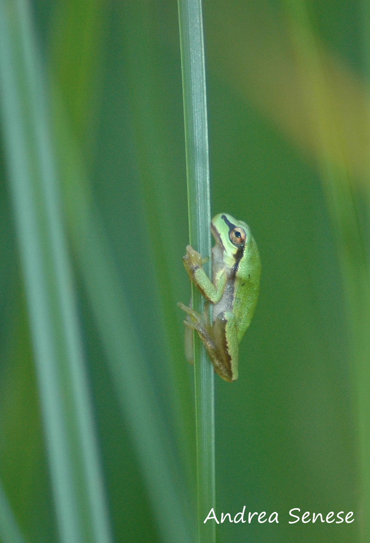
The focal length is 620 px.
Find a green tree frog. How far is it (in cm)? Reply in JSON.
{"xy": [225, 292], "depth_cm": 11.3}
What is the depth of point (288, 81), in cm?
12.6
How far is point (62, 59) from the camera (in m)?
0.101
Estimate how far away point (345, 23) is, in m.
0.110
